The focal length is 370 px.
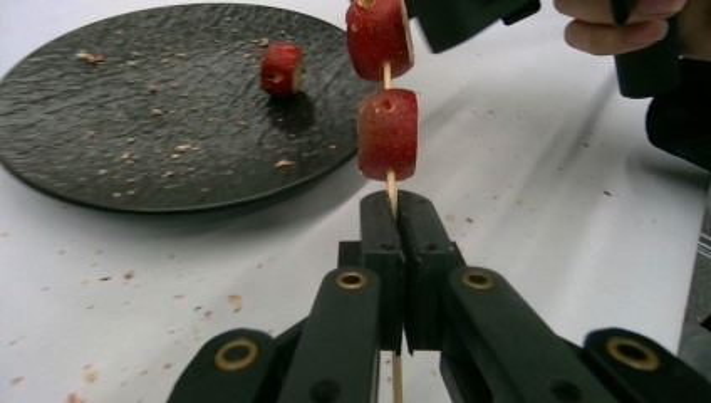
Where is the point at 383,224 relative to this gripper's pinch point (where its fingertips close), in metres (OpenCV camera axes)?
(-0.003, -0.002, -0.023)

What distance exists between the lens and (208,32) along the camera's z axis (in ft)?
0.85

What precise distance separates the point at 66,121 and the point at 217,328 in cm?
13.8

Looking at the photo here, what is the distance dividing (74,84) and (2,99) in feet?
0.11

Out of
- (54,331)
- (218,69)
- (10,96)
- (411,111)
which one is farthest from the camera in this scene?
(218,69)

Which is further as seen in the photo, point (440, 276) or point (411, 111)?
point (411, 111)

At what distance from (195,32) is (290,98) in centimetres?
10.1

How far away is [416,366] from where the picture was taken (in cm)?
13.1

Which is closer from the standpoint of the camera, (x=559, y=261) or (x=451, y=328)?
(x=451, y=328)

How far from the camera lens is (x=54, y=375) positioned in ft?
0.40

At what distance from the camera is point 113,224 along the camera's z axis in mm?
164

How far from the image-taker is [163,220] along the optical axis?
16.8 centimetres

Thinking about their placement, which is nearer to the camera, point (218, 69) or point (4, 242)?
point (4, 242)

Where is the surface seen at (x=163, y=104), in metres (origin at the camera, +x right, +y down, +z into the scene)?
(-0.111, -0.056, 0.209)

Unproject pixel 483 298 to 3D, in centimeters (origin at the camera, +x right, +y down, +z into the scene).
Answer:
(2.3, 1.7, 6.5)

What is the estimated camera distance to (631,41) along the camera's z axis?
0.572 feet

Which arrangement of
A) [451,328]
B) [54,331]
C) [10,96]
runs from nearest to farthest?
[451,328], [54,331], [10,96]

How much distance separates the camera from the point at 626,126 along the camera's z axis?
251mm

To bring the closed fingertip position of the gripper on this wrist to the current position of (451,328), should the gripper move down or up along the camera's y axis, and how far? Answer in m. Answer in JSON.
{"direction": "down", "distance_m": 0.017}

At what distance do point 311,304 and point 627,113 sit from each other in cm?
26.6

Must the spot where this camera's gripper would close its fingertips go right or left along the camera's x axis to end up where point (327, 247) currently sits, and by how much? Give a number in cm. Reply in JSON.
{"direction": "left", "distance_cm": 2.2}

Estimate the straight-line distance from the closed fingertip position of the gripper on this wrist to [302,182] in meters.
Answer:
0.06

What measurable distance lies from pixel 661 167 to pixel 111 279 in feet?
1.00

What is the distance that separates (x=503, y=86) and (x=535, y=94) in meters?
0.02

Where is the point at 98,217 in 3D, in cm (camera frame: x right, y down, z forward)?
(-11.8, 0.7, 16.6)

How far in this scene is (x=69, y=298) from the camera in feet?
0.46

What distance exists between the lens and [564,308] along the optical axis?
0.15 meters
